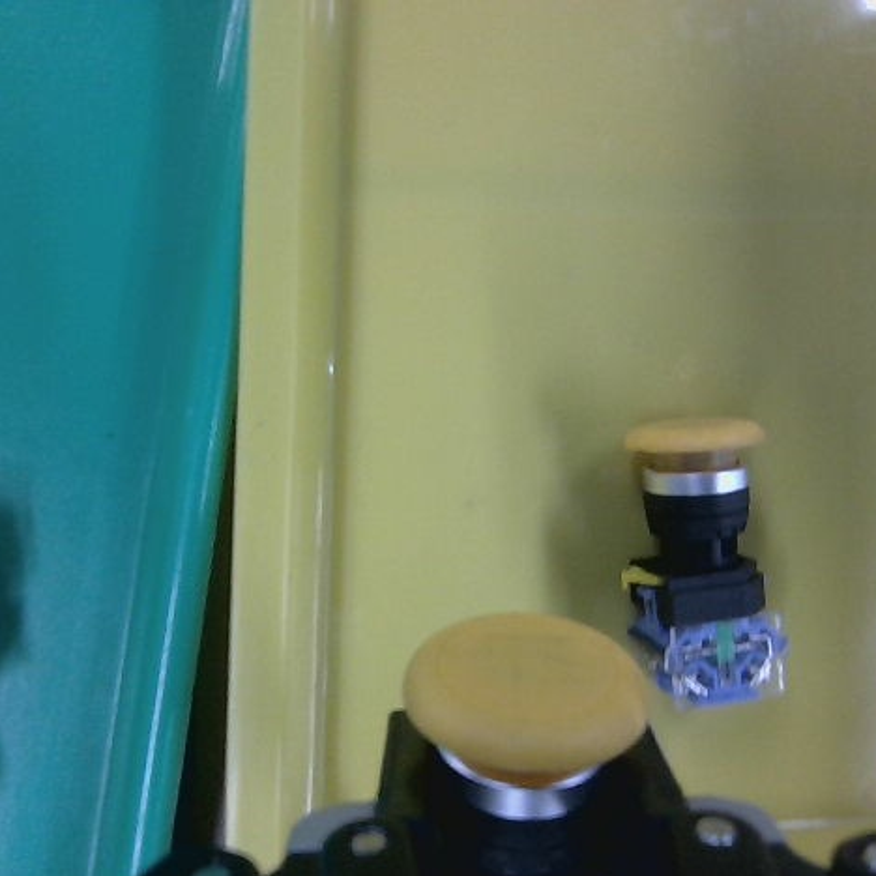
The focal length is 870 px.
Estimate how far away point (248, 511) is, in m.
0.216
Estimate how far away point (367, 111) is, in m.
0.250
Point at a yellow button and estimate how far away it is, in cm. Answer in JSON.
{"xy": [532, 697], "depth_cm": 14.4}
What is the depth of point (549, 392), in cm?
26.0
